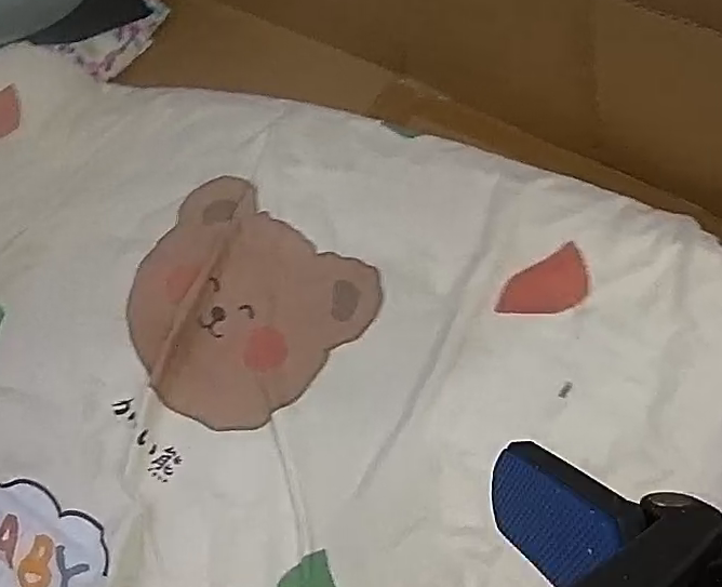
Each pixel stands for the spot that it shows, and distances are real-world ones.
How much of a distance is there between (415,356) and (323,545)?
0.503ft

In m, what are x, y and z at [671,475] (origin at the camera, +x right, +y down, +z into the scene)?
(0.215, 0.124, 0.515)

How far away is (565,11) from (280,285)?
1.012 ft

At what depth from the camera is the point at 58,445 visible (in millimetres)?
590

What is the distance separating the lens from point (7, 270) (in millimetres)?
679

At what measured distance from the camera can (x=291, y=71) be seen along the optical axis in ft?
2.582

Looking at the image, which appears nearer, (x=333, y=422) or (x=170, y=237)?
(x=333, y=422)

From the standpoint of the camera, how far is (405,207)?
0.662 metres

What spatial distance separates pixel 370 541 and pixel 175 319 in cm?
23.9

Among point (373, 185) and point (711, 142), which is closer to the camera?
point (711, 142)

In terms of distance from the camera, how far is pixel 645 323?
57.4 centimetres

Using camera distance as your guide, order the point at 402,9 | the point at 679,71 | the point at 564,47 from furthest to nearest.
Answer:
1. the point at 402,9
2. the point at 564,47
3. the point at 679,71

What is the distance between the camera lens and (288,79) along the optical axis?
78.3 centimetres

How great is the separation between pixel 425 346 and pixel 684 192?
0.249m

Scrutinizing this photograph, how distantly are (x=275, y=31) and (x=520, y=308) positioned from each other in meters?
0.417

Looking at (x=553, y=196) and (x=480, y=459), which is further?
(x=553, y=196)

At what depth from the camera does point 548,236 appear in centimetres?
62.6

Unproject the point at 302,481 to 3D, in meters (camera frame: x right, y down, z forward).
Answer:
(-0.040, 0.132, 0.556)

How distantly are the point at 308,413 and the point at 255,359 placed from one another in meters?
0.062

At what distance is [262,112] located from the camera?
733mm

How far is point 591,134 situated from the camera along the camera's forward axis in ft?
2.130

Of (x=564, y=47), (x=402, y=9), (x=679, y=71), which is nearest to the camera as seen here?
(x=679, y=71)

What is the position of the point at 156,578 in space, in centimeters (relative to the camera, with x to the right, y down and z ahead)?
(-13.9, 20.2, 52.8)
